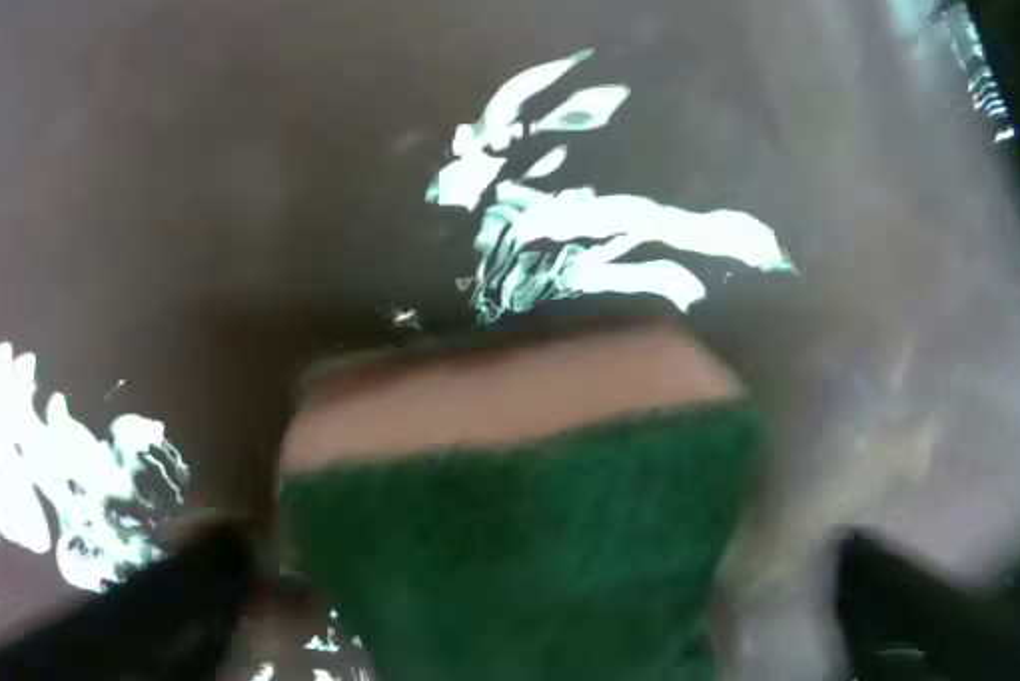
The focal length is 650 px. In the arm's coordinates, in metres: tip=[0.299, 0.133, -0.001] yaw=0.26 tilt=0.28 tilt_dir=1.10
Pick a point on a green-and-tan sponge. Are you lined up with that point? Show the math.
Green-and-tan sponge: at (517, 494)
Where the gripper would land: (522, 527)
Offset right in the image ~ -0.005 m
Offset up in the image ~ 0.021 m
Image right, in the arm's axes = (cos(yaw), sin(yaw)) = (cos(0.26), sin(0.26)) = (0.966, 0.257)
Image up, in the arm's axes = (-sin(yaw), cos(yaw)) = (-0.257, 0.966)
Move = offset right * image right + offset up * image up = -0.005 * (0.966, 0.257) + 0.021 * (-0.257, 0.966) = (-0.010, 0.019) m
Goal = tip + move = (0.299, 0.133) + (-0.010, 0.019) = (0.289, 0.152) m
Distance to move = sqrt((-0.010)**2 + 0.019**2) = 0.021 m
Lined up (within 0.02 m)? 0.021 >= 0.02, so no
